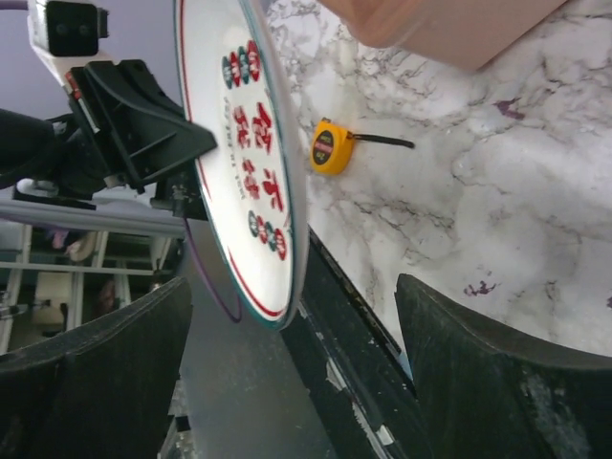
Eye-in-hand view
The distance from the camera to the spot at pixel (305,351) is 44.6 cm.
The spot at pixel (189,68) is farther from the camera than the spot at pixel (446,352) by 15.9 cm.
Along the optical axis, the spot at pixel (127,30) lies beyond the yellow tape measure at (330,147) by 22.3 cm.
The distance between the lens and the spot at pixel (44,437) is 6.6 cm.
